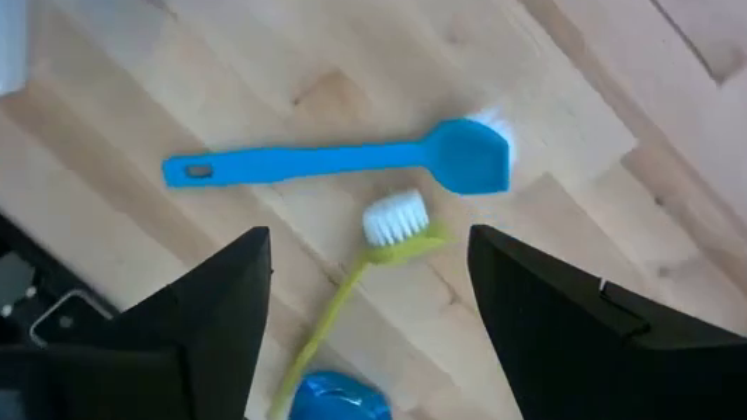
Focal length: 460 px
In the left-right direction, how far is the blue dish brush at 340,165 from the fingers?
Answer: left 0.9 cm
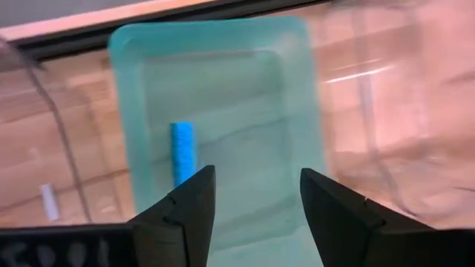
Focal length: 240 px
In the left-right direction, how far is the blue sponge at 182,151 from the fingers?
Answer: left 5.3 cm
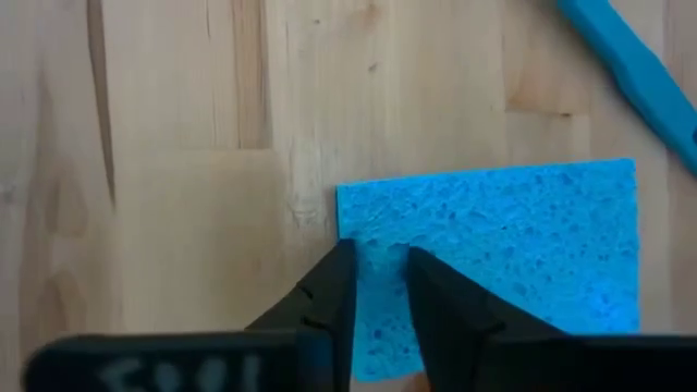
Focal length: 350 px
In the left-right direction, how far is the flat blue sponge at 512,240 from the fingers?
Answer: right 4.2 cm
